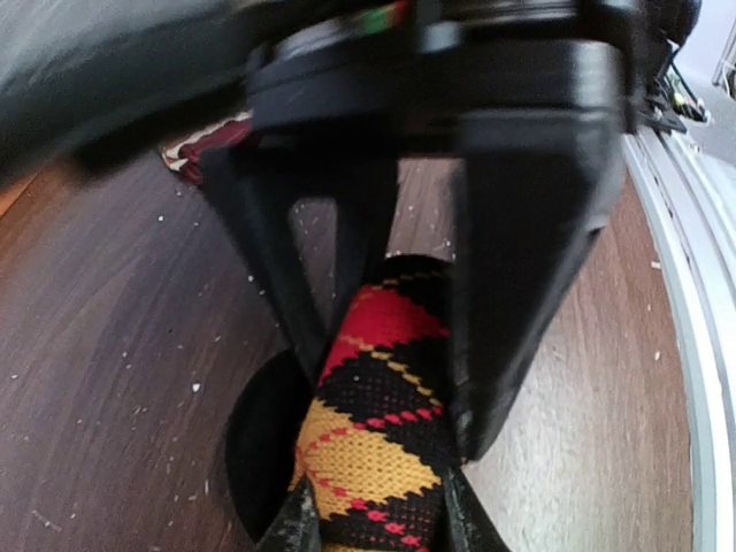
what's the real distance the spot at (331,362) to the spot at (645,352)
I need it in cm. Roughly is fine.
14 cm.

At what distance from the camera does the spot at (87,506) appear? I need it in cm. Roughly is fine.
10 cm.

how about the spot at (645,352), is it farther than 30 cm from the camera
No.

